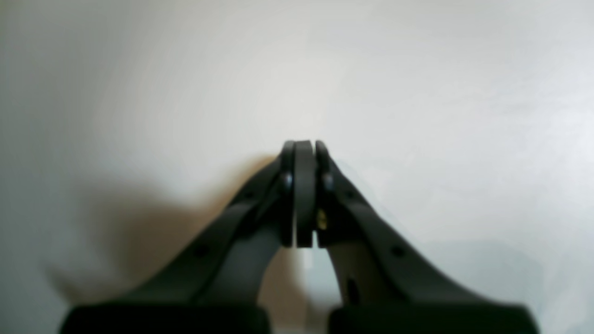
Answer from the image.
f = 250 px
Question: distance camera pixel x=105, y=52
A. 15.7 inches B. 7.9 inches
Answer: B

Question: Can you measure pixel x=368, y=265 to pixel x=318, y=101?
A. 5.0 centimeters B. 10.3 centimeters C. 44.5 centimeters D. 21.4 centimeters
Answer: B

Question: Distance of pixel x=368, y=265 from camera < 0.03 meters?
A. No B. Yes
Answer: A

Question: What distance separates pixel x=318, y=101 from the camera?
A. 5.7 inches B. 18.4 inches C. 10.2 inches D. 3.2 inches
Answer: A

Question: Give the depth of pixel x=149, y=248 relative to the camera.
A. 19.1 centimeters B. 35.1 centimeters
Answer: A

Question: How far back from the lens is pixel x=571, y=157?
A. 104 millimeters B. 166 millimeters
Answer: A

